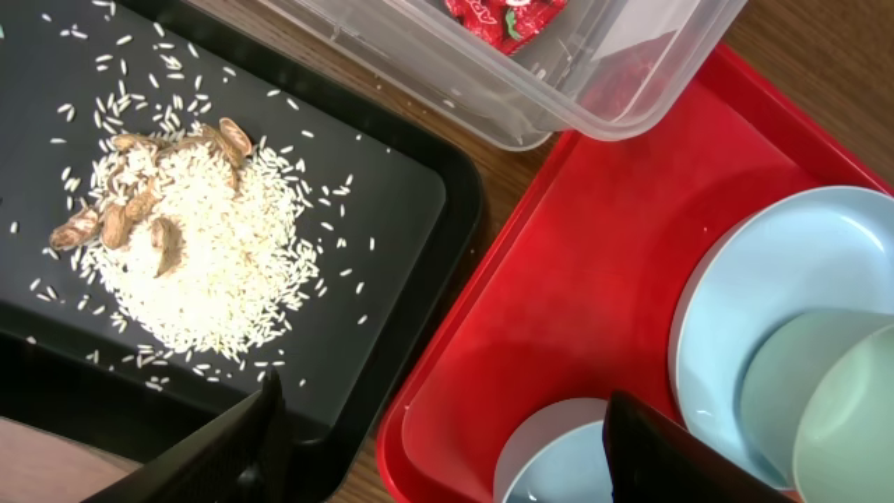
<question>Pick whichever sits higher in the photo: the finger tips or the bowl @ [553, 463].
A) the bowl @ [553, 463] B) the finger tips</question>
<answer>B</answer>
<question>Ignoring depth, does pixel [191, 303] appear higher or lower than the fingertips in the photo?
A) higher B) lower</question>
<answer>A</answer>
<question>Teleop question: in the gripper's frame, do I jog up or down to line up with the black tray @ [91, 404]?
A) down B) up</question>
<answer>A</answer>
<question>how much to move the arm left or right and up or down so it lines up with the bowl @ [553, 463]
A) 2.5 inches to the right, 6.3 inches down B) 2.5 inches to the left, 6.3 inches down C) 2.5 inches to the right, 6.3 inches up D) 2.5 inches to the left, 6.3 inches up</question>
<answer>A</answer>
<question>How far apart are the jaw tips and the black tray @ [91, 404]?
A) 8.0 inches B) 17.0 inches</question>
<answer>A</answer>
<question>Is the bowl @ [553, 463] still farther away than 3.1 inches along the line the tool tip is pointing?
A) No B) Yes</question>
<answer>B</answer>
